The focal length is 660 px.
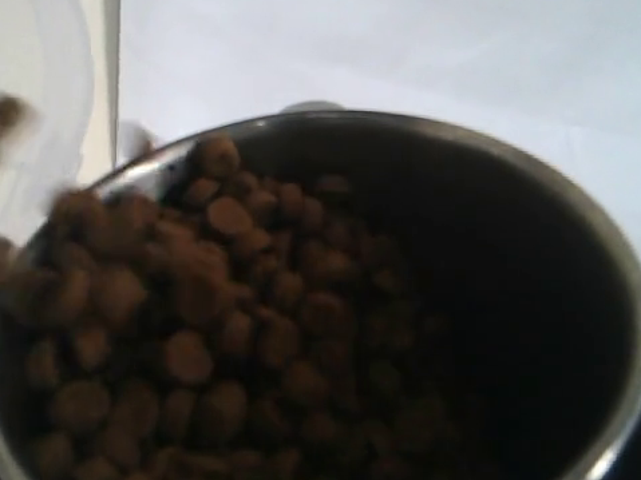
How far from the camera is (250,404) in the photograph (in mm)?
86

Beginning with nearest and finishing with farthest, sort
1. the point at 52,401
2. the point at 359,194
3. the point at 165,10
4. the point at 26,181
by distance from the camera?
1. the point at 52,401
2. the point at 359,194
3. the point at 26,181
4. the point at 165,10

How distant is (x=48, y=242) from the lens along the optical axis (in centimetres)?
9.6

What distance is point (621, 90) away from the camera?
12.17 inches

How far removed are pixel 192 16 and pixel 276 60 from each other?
6.0 centimetres

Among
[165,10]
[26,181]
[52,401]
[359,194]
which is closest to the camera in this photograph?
[52,401]

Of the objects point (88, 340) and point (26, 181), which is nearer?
point (88, 340)

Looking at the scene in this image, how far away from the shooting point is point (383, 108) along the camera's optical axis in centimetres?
35.6

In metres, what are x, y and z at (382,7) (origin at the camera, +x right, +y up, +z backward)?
(0.032, 0.122, -0.344)

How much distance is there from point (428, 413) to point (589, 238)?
1.24 inches

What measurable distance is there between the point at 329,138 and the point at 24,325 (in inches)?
2.22

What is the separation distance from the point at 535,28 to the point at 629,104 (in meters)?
0.056

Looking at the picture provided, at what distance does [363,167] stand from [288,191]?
14mm

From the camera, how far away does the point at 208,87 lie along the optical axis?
0.392m

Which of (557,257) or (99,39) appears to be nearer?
(557,257)

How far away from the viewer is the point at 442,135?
0.105m

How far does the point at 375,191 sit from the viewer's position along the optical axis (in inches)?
4.56

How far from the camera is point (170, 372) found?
0.295 ft

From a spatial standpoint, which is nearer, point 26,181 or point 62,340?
point 62,340

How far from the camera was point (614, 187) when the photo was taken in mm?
319

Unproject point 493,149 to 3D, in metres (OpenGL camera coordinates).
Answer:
(0.026, 0.014, -0.100)

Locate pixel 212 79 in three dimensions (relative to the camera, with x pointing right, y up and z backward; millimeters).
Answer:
(-65, 96, -390)

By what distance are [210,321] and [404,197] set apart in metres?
0.040
